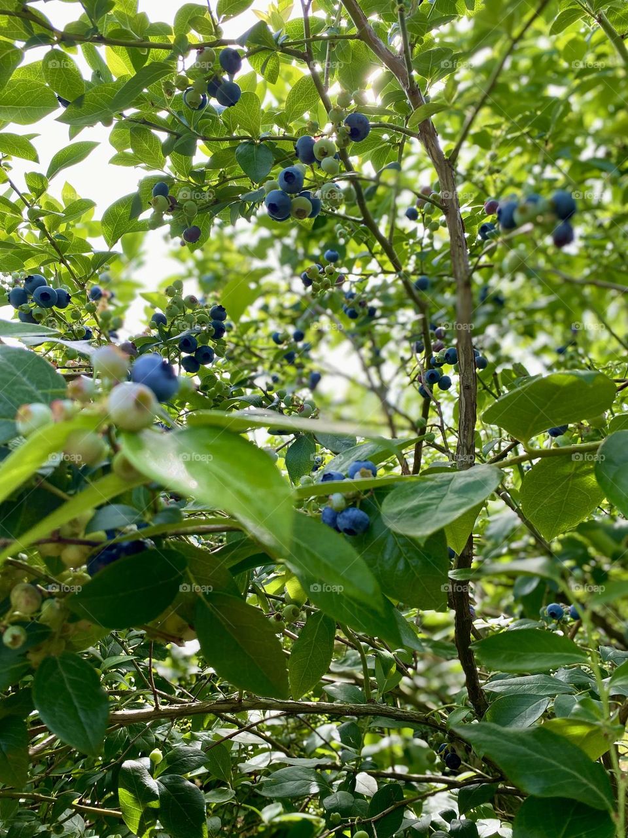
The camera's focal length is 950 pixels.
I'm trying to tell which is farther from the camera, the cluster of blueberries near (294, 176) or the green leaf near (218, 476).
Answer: The cluster of blueberries.
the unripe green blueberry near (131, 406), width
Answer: 13mm.
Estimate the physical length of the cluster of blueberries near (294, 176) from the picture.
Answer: 63mm.
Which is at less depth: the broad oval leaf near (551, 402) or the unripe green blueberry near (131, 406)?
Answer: The unripe green blueberry.
